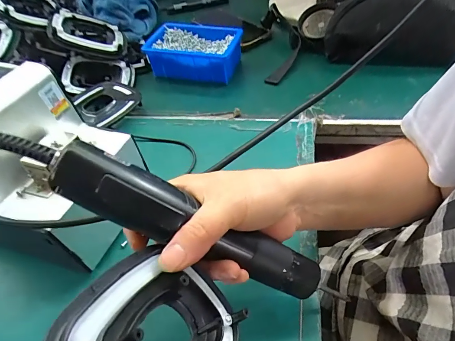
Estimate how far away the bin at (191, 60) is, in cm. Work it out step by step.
Opposite edges: (141, 48), (240, 57)
Real size ≈ 17.1 cm
Size in pixels = sqrt((240 - 141)^2 + (57 - 48)^2) = 99 px
Focal length ≈ 310 px
Depth = focal length * real size / size in pixels = 310 * 17.1 / 99 = 53.5 cm
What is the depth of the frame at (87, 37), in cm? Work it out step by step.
Opposite edges: (48, 23), (126, 48)
Real size ≈ 13.6 cm
Size in pixels = sqrt((126 - 48)^2 + (48 - 23)^2) = 82 px
Depth = focal length * real size / size in pixels = 310 * 13.6 / 82 = 51.4 cm
